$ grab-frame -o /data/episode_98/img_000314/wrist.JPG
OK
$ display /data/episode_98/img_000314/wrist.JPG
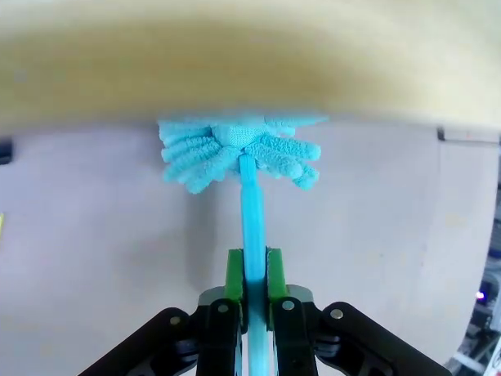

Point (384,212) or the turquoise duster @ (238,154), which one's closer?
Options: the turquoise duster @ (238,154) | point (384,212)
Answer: the turquoise duster @ (238,154)
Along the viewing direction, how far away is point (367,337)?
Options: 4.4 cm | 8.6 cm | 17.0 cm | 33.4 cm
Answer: 8.6 cm
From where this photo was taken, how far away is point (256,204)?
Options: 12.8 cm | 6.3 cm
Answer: 12.8 cm
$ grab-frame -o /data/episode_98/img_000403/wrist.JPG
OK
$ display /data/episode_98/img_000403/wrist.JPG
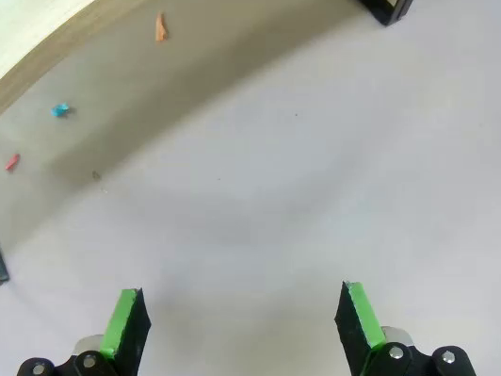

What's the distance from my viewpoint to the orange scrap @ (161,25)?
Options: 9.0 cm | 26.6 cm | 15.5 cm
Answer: 26.6 cm
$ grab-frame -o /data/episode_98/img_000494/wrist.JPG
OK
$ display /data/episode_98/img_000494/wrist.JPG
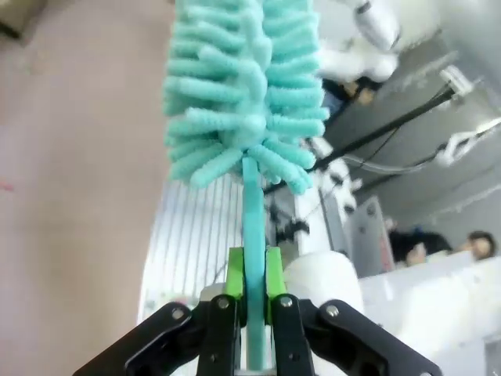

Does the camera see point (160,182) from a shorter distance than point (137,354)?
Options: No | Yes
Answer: No
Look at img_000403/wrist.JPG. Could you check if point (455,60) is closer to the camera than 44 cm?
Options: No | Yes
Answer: Yes
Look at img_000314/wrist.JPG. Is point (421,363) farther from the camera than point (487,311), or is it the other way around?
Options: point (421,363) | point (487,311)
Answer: point (487,311)
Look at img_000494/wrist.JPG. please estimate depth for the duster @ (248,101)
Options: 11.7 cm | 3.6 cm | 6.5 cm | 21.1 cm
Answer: 11.7 cm
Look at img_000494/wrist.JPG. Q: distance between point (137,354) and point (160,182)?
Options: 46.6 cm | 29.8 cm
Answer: 46.6 cm
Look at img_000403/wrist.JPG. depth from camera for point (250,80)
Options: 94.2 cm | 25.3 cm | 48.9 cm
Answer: 25.3 cm
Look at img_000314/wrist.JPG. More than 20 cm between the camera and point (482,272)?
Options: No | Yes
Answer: Yes
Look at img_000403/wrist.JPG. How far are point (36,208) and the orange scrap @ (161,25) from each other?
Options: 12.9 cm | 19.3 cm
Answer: 19.3 cm
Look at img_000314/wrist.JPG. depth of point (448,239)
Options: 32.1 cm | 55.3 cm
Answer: 32.1 cm
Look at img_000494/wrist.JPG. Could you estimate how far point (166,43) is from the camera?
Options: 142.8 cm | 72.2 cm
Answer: 72.2 cm
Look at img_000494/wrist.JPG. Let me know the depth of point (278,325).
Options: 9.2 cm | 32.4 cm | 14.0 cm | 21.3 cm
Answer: 9.2 cm
